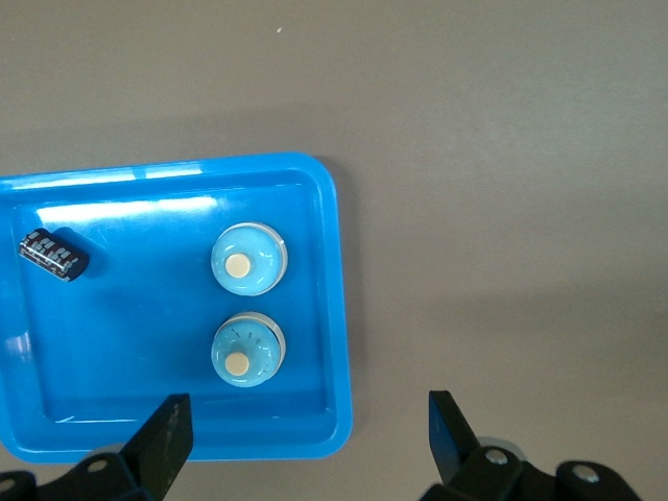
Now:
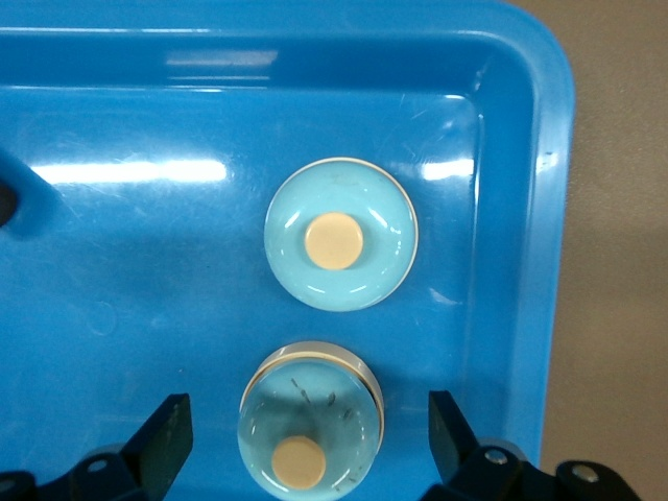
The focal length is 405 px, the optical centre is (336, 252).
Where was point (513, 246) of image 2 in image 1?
[322, 257]
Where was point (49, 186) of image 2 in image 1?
[103, 249]
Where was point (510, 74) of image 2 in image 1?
[310, 180]
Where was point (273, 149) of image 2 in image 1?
[213, 220]
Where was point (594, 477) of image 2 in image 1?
on the gripper
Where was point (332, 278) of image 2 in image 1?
[241, 280]
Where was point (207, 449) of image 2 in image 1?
[201, 373]
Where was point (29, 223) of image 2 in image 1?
[96, 269]
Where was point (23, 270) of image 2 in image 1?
[96, 293]
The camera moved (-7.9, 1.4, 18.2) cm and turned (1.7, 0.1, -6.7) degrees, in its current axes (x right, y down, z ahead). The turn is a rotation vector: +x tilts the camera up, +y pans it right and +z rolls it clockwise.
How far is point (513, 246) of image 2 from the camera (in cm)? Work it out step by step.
In image 1: (322, 257)
Lens distortion: small
Without the rotation = (322, 257) rotated by (-1.7, -0.1, 6.7) degrees = (320, 267)
Parallax in x = 320 − 513 = -193 px
Pixels from centre = 320 − 336 = -16 px
Depth = (focal length × move right − pixels from centre × move ahead) / parallax = (405 × (-7.9) − (-16) × 18.2) / (-193) = (-3199.5 − (-291.2)) / (-193) = -2908.3 / (-193) = 15.1 cm
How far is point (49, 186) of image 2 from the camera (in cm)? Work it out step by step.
In image 1: (103, 249)
Lens distortion: small
Without the rotation = (103, 249) rotated by (-1.7, -0.1, 6.7) degrees = (103, 234)
Parallax in x = 103 − 49 = 54 px
Pixels from centre = 103 − 336 = -233 px
Depth = (focal length × move right − pixels from centre × move ahead) / parallax = (405 × (-7.9) − (-233) × 18.2) / 54 = (-3199.5 − (-4240.6)) / 54 = 1041.1 / 54 = 19.3 cm
